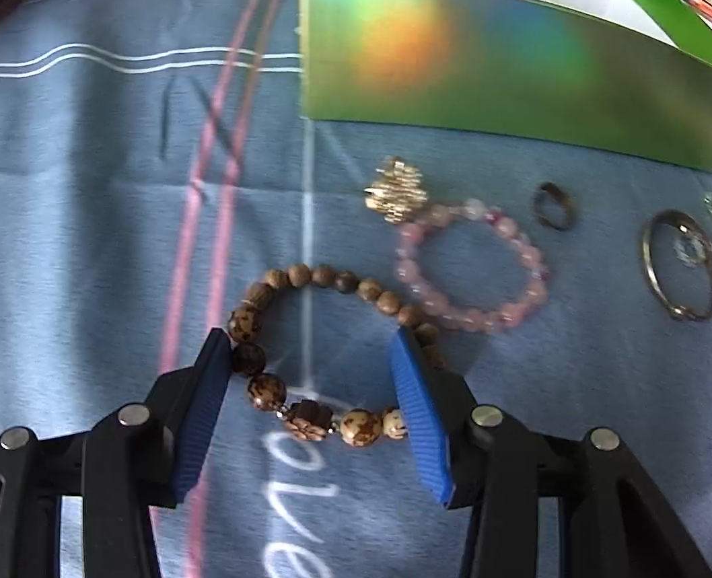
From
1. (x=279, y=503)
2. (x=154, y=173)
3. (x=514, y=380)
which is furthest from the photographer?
(x=154, y=173)

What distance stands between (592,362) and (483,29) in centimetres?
13.0

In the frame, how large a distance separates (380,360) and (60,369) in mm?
110

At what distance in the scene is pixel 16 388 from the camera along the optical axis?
0.109 metres

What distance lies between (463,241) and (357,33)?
0.088 m

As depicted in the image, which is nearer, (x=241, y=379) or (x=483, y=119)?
(x=241, y=379)

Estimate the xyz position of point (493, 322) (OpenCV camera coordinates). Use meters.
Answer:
(0.048, 0.013, 0.139)

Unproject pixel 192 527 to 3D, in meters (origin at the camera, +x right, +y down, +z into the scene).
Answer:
(-0.045, 0.072, 0.101)

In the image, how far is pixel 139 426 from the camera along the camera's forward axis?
2.77 inches

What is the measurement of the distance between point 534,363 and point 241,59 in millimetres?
202

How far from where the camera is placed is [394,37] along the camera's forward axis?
0.134 meters

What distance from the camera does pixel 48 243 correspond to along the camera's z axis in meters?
0.133

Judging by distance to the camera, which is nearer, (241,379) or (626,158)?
(241,379)

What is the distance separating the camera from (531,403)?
0.129 m

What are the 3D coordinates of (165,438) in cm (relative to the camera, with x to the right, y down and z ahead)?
(-3.6, 3.1, 7.1)

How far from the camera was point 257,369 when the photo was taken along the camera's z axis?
0.123 meters

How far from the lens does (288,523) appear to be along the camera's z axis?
4.17 inches

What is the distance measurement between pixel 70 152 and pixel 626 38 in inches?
9.97

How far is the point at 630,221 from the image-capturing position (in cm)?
16.8

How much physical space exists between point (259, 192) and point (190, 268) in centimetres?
4.1

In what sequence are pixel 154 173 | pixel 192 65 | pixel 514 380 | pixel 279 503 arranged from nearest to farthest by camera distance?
1. pixel 279 503
2. pixel 514 380
3. pixel 154 173
4. pixel 192 65

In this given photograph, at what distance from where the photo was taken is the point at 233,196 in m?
0.153

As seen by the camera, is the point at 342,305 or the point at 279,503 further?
the point at 342,305
